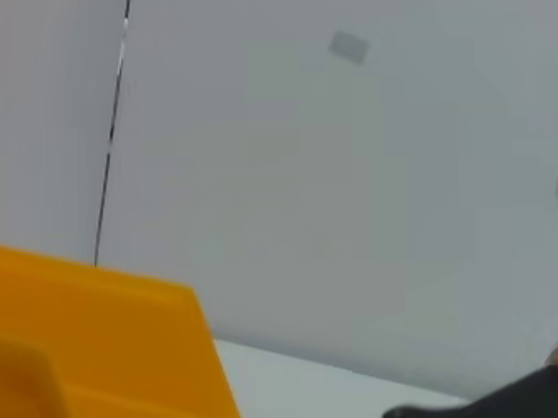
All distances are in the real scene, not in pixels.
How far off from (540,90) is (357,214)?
0.17 m

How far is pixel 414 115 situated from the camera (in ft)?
2.62

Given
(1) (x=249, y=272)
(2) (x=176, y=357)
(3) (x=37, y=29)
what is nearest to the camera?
(2) (x=176, y=357)

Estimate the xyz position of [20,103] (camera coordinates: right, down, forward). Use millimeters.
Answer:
(-186, -76, 726)

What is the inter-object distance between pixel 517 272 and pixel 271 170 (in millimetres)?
210

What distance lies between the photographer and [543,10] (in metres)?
0.77

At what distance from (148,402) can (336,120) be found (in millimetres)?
387

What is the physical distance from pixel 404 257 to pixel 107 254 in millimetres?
256

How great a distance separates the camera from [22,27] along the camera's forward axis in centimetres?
71.1

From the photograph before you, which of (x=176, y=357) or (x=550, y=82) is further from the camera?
(x=550, y=82)

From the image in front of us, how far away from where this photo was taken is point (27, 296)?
1.621ft

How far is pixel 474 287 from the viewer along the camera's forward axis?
80.1cm

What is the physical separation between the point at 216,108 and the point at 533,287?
0.29 m

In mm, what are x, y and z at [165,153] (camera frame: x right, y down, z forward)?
(-96, -47, 851)

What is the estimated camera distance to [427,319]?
0.81 metres

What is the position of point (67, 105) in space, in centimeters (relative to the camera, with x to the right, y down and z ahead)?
(-16.6, -8.2, 79.0)

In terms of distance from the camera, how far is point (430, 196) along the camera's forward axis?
2.632ft

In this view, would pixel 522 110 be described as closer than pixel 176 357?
No

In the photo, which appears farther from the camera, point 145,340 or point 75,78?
point 75,78

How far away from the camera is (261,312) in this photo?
2.765ft

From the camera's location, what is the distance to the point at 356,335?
2.708 ft

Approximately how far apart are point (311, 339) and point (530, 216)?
0.657 ft

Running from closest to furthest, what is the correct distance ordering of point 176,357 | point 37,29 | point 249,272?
point 176,357 → point 37,29 → point 249,272
